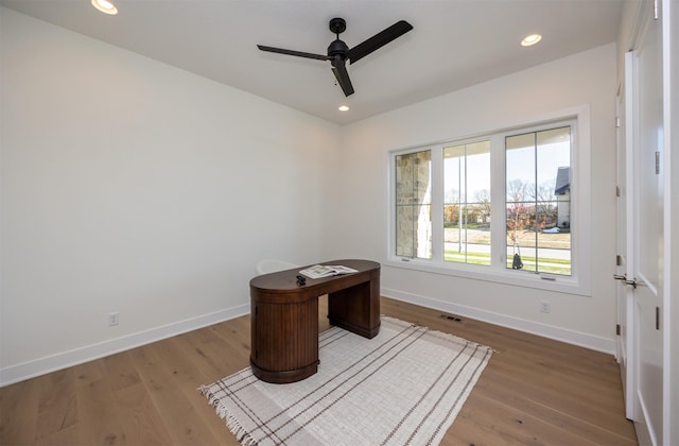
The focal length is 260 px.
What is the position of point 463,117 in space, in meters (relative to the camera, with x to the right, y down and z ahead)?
(1.55, -1.33, 3.31)

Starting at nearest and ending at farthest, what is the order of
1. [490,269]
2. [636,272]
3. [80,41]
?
1. [636,272]
2. [80,41]
3. [490,269]

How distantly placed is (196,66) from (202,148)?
85 centimetres

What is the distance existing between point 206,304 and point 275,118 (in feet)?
8.54

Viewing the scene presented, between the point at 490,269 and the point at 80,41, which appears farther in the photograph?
the point at 490,269

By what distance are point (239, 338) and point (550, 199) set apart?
3.64 metres

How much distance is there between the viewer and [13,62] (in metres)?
2.04

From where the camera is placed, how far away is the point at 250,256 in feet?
11.6

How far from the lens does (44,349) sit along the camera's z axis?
218cm

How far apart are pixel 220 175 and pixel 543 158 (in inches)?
146

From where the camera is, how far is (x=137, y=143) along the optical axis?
262cm

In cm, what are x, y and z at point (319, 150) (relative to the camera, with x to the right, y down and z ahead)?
(-33, -120, 438)

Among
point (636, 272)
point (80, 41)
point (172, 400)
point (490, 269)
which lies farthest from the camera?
point (490, 269)

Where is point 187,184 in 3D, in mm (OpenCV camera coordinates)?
(-1704, -433, 2955)

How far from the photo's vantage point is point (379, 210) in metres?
4.21

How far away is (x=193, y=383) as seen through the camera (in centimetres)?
202

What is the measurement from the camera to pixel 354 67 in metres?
2.80

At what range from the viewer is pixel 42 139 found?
2.16 meters

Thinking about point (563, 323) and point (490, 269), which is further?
point (490, 269)

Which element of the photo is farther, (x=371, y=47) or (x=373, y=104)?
(x=373, y=104)

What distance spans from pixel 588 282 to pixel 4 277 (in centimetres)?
498

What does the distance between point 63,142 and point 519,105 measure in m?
4.43

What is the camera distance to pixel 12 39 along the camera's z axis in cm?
203
